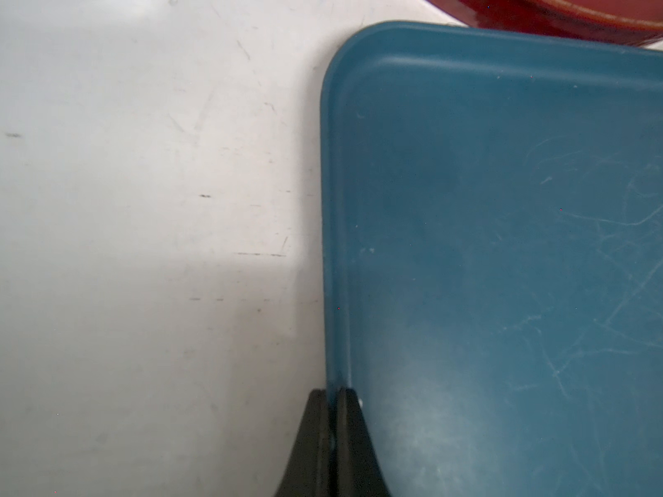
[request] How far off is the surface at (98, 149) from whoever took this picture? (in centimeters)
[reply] 9.7 centimeters
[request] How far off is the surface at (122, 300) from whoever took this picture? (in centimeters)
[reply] 9.4 centimeters
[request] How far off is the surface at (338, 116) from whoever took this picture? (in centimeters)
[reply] 10.8 centimeters
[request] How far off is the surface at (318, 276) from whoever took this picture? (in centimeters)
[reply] 10.3 centimeters
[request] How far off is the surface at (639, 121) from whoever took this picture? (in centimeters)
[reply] 12.5 centimeters
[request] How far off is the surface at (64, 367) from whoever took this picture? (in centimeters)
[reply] 9.0 centimeters
